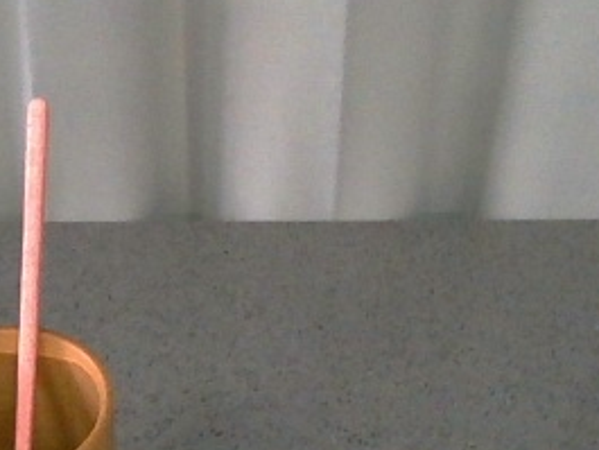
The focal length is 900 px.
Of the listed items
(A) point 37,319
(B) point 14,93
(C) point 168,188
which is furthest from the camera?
(C) point 168,188

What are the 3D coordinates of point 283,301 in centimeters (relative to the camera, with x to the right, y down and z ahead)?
(-1.1, 4.8, 57.8)

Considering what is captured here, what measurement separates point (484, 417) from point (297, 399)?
100mm

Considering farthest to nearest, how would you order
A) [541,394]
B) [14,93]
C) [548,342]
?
[14,93] > [548,342] > [541,394]

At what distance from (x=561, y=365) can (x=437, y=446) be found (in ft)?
0.353

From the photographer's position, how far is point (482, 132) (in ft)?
2.181

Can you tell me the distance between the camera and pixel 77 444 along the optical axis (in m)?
0.358

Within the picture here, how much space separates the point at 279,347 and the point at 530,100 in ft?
0.819

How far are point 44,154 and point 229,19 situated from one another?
278 mm

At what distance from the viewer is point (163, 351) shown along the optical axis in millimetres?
531

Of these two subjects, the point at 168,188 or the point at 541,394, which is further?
the point at 168,188

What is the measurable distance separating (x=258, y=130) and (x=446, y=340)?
187 millimetres

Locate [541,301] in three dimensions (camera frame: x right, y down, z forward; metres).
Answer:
(0.150, 0.047, 0.600)

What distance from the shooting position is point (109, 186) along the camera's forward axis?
0.635m

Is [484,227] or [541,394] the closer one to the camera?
[541,394]

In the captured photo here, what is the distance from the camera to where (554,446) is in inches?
19.57

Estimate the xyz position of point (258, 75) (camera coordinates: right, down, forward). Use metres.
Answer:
(-0.028, -0.100, 0.601)

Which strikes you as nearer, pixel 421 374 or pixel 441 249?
pixel 421 374

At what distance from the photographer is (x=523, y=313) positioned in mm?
589

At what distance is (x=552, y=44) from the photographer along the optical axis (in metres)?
0.614

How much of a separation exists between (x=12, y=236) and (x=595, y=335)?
0.384 metres

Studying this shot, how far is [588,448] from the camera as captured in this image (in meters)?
0.498

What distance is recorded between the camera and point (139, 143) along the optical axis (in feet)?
2.045
